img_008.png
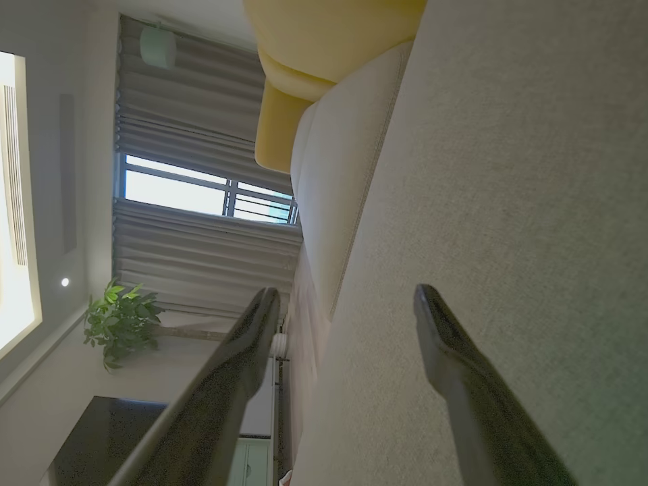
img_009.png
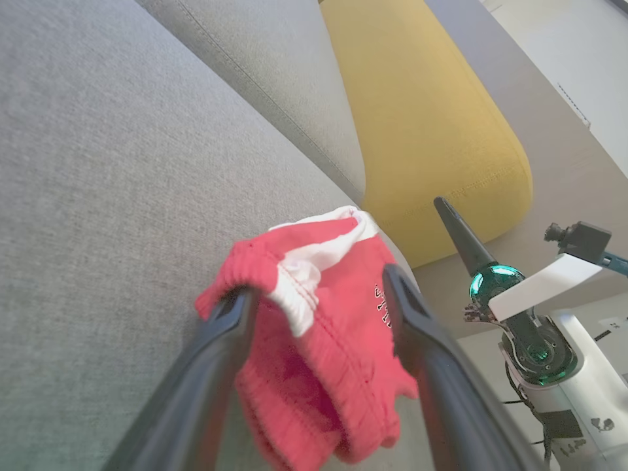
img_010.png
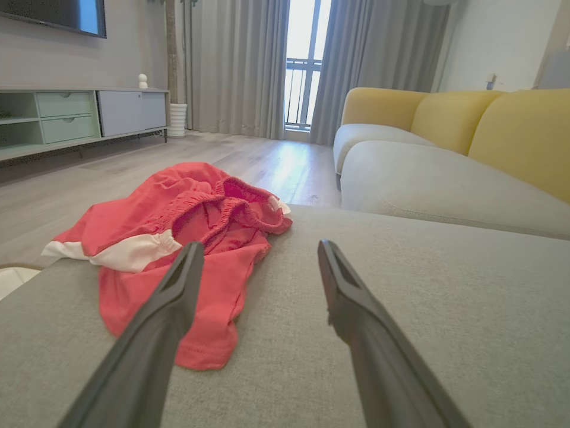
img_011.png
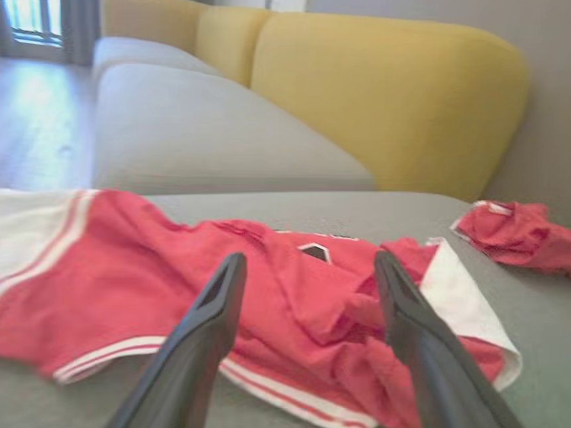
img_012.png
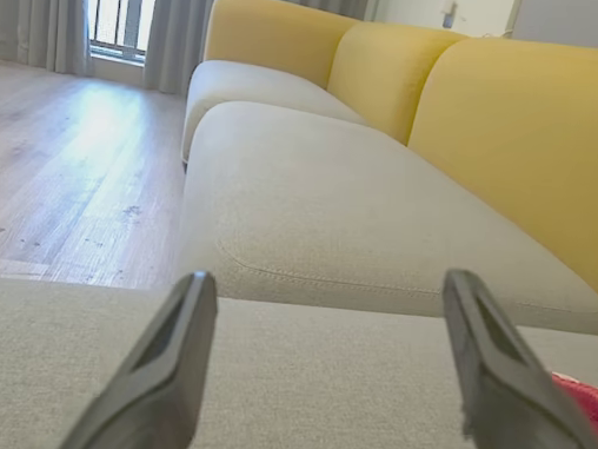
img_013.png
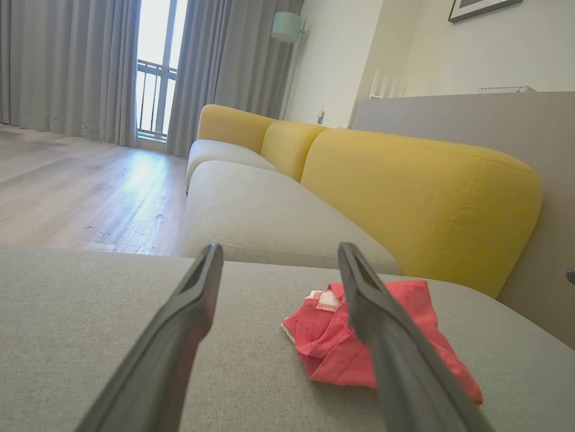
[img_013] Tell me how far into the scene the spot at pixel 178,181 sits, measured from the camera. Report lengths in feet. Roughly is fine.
8 ft
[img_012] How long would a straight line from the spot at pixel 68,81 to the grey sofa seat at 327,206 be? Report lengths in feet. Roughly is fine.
10 ft
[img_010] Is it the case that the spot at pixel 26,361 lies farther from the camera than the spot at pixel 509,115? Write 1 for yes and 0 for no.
0
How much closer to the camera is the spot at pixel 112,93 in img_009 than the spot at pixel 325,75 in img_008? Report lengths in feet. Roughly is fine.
4 ft
